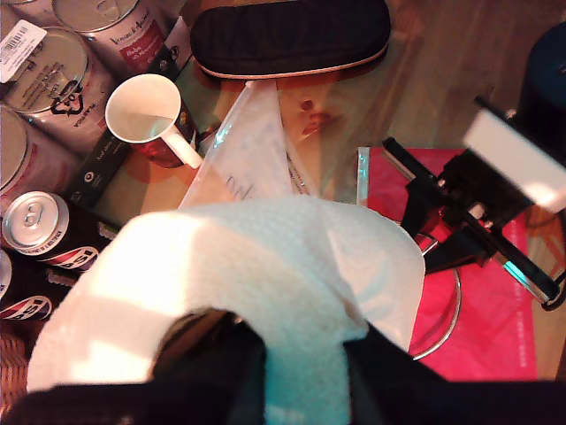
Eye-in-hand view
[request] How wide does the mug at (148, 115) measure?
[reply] 7.4 cm
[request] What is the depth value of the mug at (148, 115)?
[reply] 46.4 cm
